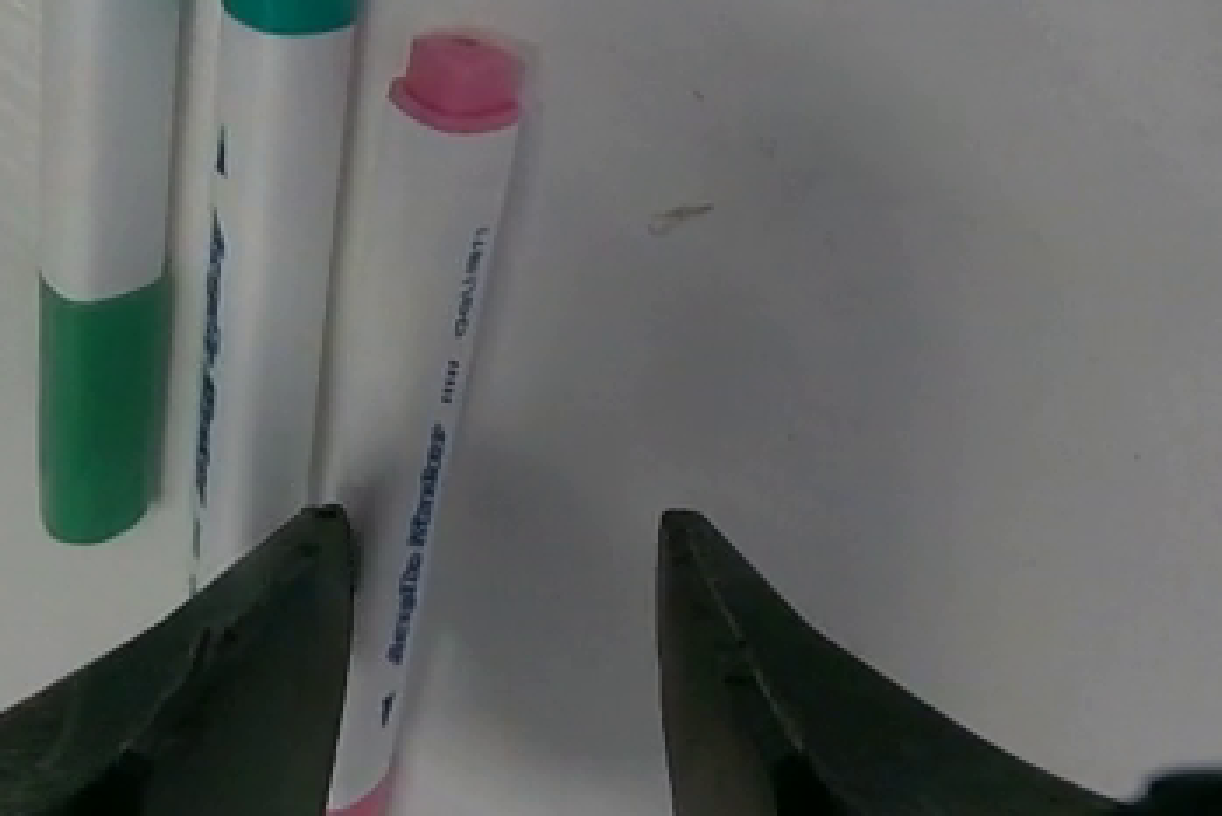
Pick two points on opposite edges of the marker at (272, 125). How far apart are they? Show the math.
Actual size ≈ 1.2 cm
Edges: (219, 122), (341, 131)
Apparent size = √((341 - 219)² + (131 - 122)²) = 122 px
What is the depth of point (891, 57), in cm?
13.7
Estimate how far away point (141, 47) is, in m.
0.14
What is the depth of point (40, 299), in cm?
14.3
